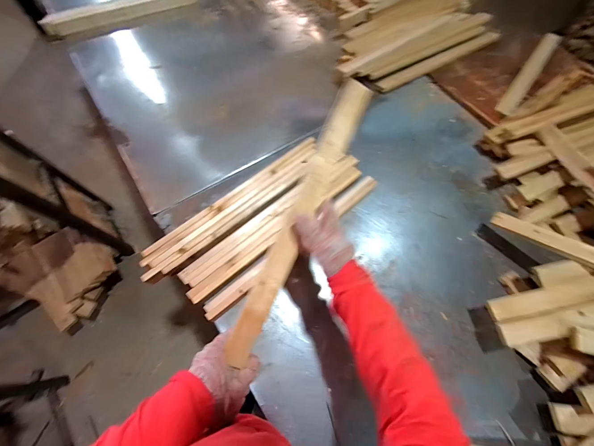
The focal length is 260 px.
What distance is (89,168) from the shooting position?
1535 millimetres

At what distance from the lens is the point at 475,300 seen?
0.571m

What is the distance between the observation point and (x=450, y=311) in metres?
0.564

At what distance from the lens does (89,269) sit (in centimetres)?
108.9

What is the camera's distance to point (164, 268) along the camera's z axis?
0.547 metres

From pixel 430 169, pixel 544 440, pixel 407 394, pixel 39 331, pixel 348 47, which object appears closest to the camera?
pixel 407 394

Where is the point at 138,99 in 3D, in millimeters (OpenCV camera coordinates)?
(-488, -381, 793)

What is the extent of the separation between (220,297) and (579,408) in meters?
0.682

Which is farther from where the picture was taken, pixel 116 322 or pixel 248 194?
pixel 116 322

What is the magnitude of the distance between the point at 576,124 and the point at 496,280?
0.541m

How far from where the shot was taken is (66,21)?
83.8cm

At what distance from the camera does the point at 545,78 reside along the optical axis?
2.727 ft

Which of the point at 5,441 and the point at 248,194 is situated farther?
the point at 5,441

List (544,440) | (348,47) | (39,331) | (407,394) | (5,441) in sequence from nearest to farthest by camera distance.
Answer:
(407,394), (544,440), (348,47), (5,441), (39,331)

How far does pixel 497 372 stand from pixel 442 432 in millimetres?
355

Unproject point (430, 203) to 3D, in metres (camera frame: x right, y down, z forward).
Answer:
(0.352, -0.051, 0.677)

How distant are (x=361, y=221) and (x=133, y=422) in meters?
0.547

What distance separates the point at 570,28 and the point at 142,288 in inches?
109.36

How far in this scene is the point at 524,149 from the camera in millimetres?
648

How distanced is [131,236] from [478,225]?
5.047 feet

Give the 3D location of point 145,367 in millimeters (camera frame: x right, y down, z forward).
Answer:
(-681, 651, 1158)

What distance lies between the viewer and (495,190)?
69.3 centimetres

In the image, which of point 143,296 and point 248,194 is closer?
point 248,194
